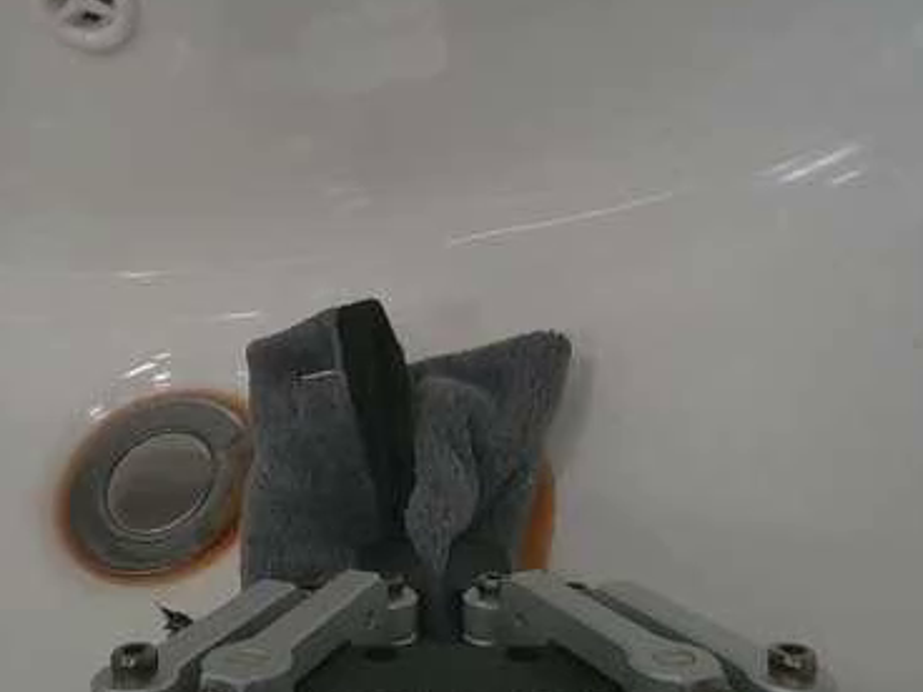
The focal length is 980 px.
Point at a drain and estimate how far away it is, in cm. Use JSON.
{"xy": [154, 480], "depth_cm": 28.5}
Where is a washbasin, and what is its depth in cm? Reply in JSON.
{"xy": [768, 78], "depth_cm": 22.4}
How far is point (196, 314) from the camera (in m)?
0.293
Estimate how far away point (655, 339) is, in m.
0.235
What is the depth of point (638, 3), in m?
0.217
